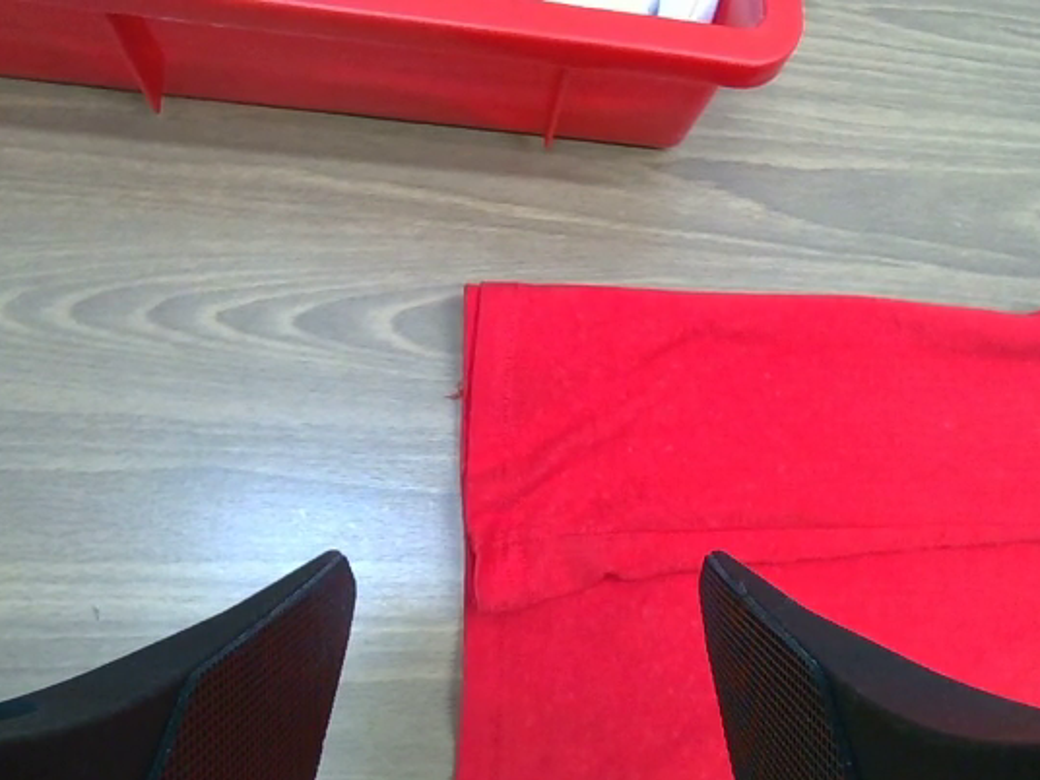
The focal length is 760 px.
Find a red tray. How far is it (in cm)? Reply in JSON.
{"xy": [520, 66], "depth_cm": 25.9}
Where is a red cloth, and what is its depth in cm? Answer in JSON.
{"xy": [943, 474], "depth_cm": 31.4}
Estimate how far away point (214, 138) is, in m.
0.29
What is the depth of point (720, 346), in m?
0.30
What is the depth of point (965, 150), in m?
0.35
